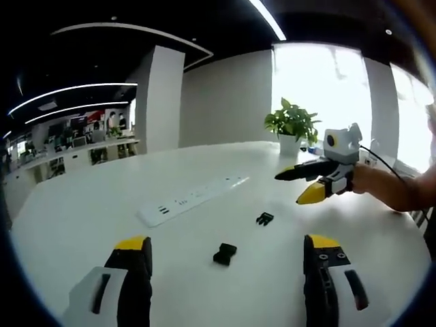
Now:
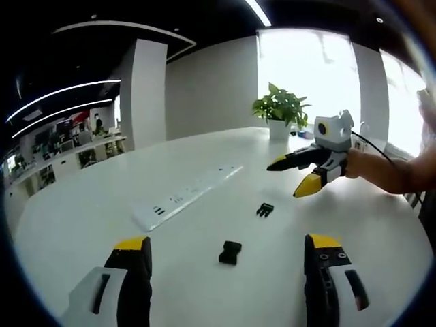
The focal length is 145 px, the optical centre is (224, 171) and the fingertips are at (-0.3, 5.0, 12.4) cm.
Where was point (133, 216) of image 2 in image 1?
[138, 212]
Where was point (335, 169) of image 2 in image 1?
[340, 180]
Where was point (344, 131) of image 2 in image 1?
[352, 144]
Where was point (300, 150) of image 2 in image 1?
[309, 162]
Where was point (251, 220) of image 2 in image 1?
[250, 227]
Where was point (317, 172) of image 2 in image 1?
[322, 182]
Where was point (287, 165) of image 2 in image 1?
[294, 175]
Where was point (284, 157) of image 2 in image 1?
[292, 167]
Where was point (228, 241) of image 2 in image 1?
[225, 243]
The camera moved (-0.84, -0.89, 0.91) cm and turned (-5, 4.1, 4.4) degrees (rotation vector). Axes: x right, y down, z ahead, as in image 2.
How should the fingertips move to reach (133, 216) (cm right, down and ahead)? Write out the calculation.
Match in image 1: (138, 212)
Lens distortion: too large to triangulate
Depth ≈ 19.4 cm
Right of the camera ≈ -14.9 cm
Down from the camera ≈ 7.3 cm
Offset = (right, down, depth) - fingertips = (-14.9, 7.3, 19.4) - (-0.3, 5.0, 12.4) = (-14.6, 2.3, 7.0) cm
Would closing now pinch that exact spot? no
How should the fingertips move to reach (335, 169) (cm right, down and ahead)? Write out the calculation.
Match in image 1: (340, 180)
Lens distortion: too large to triangulate
Depth ≈ 19.2 cm
Right of the camera ≈ 18.7 cm
Down from the camera ≈ -0.4 cm
Offset = (right, down, depth) - fingertips = (18.7, -0.4, 19.2) - (-0.3, 5.0, 12.4) = (19.0, -5.4, 6.8) cm
Would closing now pinch that exact spot? no
